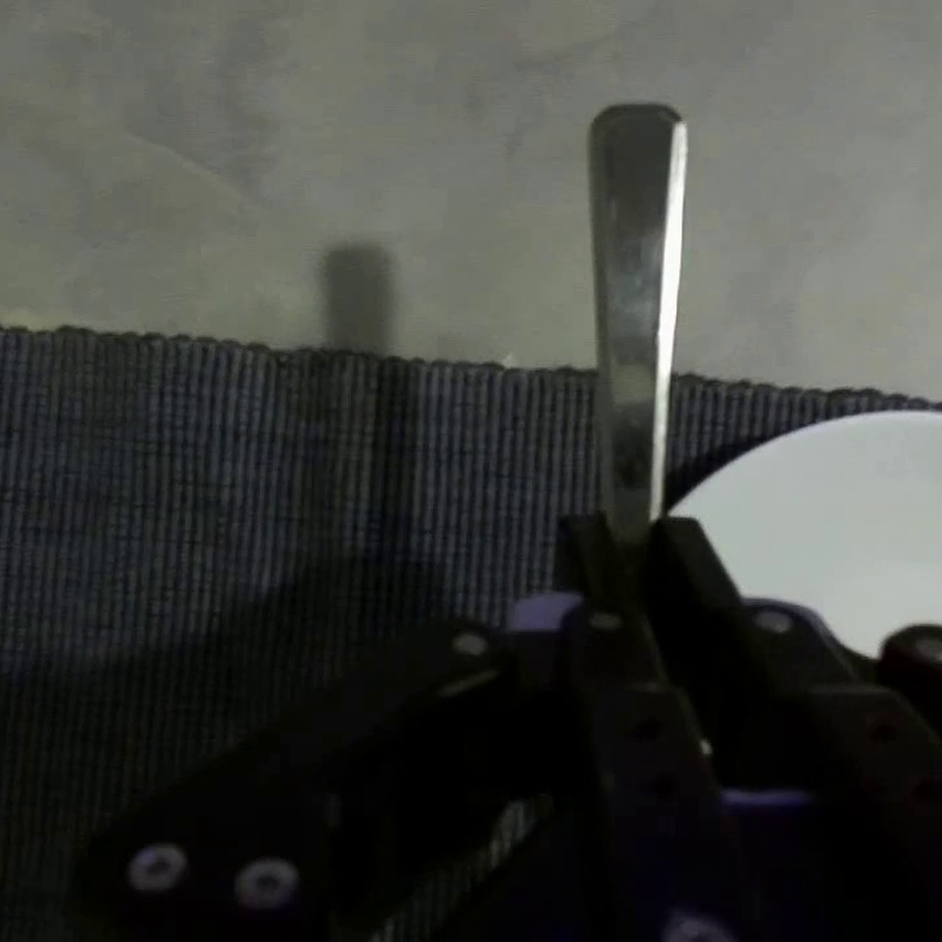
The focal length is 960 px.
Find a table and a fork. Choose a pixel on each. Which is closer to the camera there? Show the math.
Table: at (182, 144), depth: about 22.4 cm
Fork: at (635, 301), depth: about 16.3 cm
Compare the depths: 16.3 < 22.4
Answer: fork
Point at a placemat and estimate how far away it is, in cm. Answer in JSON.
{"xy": [24, 471], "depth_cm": 21.8}
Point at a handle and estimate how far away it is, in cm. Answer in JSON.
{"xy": [639, 198], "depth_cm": 16.2}
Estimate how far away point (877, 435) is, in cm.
20.6
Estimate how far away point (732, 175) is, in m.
0.22
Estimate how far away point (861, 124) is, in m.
0.22
